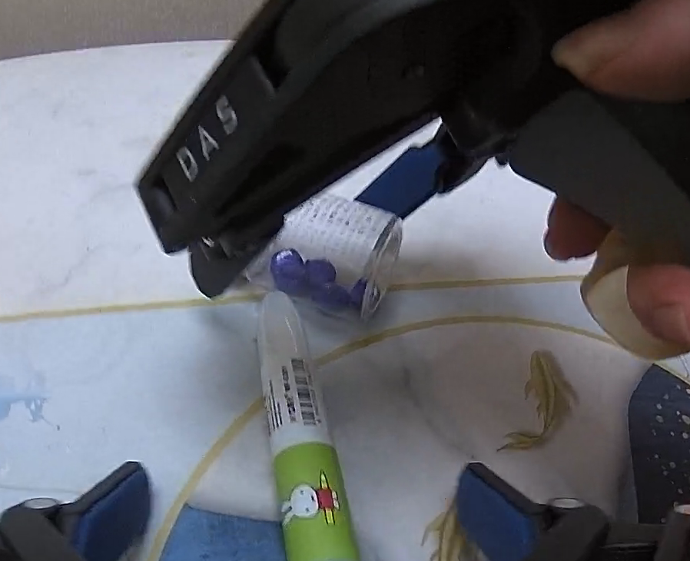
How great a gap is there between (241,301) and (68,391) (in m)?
0.073

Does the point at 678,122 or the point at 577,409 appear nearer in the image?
the point at 678,122

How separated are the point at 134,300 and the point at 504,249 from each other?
164mm

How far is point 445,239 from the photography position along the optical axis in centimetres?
26.2

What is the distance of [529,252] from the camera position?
10.34 inches

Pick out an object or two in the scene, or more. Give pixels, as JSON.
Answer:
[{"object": "clear tube", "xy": [314, 476]}]

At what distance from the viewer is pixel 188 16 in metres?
0.970

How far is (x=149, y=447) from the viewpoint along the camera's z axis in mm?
163

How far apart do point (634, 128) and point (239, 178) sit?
0.241ft

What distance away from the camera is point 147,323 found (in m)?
0.200

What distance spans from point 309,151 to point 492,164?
23.6 cm

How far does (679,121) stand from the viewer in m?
0.083

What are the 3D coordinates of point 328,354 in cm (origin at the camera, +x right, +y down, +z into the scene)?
(-0.6, 2.6, 20.0)

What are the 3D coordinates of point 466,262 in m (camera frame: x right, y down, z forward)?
(0.054, -0.008, 0.250)

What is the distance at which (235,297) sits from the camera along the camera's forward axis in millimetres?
216

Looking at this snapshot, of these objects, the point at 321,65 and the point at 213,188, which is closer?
the point at 321,65

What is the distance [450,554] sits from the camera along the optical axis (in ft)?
0.488

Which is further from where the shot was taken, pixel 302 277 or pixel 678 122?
pixel 302 277
